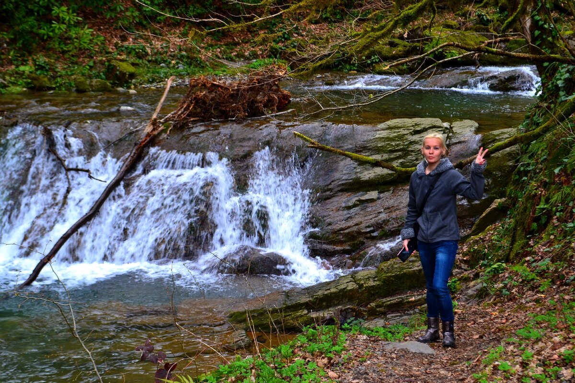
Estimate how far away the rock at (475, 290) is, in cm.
572.3
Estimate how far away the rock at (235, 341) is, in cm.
577.7
